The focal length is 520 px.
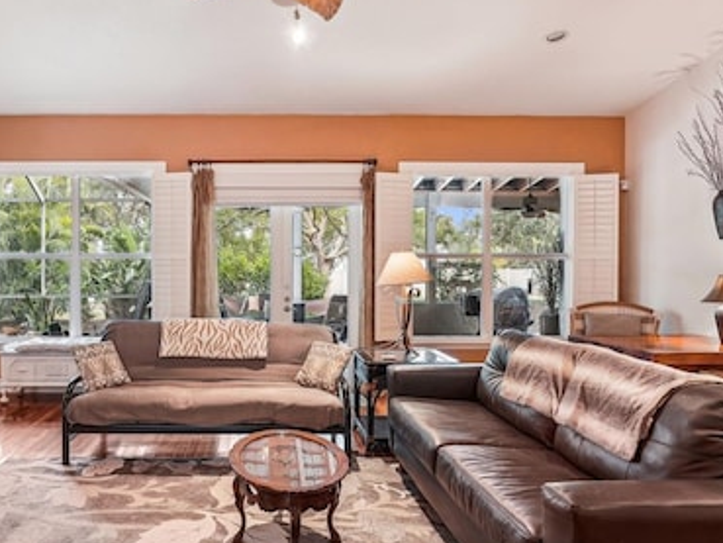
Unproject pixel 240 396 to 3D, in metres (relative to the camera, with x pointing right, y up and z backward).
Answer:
(-0.78, -0.79, -3.18)

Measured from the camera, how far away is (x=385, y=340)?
5.04 m

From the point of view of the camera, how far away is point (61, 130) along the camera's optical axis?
4.58 meters

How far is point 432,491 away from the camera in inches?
103

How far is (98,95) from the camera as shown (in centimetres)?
433

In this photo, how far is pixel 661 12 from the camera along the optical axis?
4.09 metres

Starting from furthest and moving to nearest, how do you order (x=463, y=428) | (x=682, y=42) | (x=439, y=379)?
(x=682, y=42) > (x=439, y=379) > (x=463, y=428)

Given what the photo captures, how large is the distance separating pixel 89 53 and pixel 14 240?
7.04 ft

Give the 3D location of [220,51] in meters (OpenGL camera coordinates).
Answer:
(-1.14, 1.74, -3.96)

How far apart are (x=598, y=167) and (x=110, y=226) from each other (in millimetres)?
4887

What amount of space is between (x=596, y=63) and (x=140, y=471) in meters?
4.66

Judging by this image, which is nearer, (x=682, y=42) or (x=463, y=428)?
(x=463, y=428)

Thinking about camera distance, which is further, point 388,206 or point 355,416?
point 388,206

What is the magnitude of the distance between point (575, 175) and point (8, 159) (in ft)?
18.1

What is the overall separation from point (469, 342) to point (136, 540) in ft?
12.7

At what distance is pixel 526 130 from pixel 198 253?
11.2 ft

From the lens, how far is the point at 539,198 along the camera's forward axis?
5.66 m

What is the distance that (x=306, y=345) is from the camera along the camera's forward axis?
385 centimetres

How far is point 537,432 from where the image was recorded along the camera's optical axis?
2.79m

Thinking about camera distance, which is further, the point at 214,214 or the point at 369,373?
the point at 214,214

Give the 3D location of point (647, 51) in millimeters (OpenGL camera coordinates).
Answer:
(2162, 1725, -4556)

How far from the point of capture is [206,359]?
365 cm

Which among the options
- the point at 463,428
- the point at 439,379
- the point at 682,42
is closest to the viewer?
the point at 463,428
